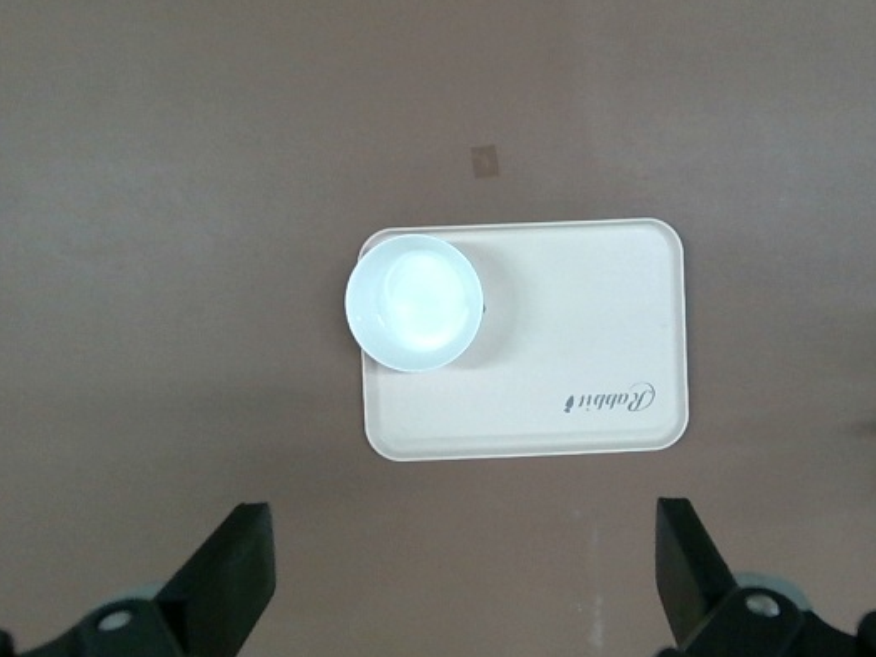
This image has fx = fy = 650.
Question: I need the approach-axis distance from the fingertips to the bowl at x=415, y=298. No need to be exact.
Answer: Approximately 43 centimeters.

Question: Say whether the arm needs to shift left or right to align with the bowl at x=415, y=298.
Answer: I'd say left.

